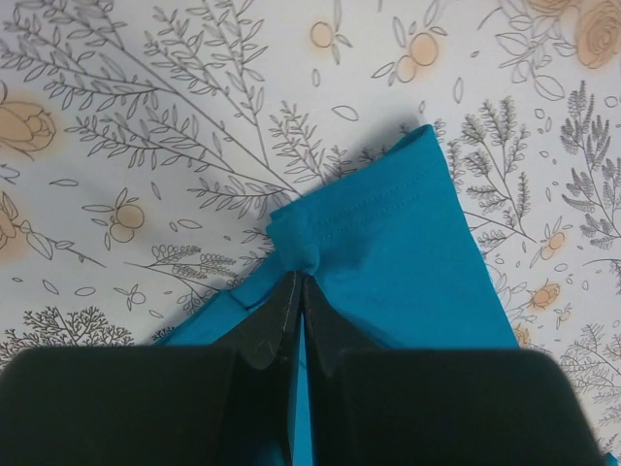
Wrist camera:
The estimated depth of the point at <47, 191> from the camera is 5.2 inches.
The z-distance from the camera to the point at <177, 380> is 1.2 inches.
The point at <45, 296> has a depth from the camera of 5.8 inches.
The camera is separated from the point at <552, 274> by 8.8 inches.
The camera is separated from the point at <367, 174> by 6.3 inches.
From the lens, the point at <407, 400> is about 1.2 inches away.
